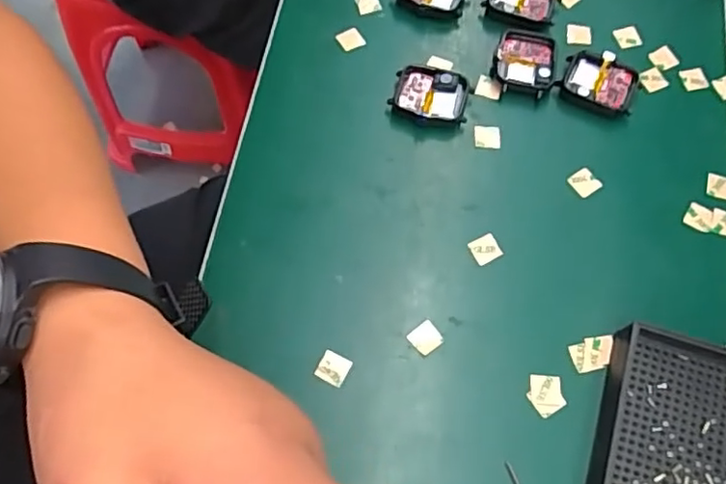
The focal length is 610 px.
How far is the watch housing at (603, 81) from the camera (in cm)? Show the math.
Edge pixels: (565, 68), (633, 96)
Physical span ≈ 4.7 cm
Apparent span = √((633 − 565)² + (96 − 68)²) = 74 px
Depth = focal length × physical span ÷ apparent span = 610 × 4.7 ÷ 74 = 38.7 cm
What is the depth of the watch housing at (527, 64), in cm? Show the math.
Edge pixels: (527, 31), (527, 96)
Physical span ≈ 4.1 cm
Apparent span = 96 − 31 = 65 px
Depth = focal length × physical span ÷ apparent span = 610 × 4.1 ÷ 65 = 38.5 cm
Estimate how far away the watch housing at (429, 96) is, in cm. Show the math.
Edge pixels: (391, 97), (468, 97)
Physical span ≈ 4.8 cm
Apparent span = 468 − 391 = 77 px
Depth = focal length × physical span ÷ apparent span = 610 × 4.8 ÷ 77 = 38.0 cm
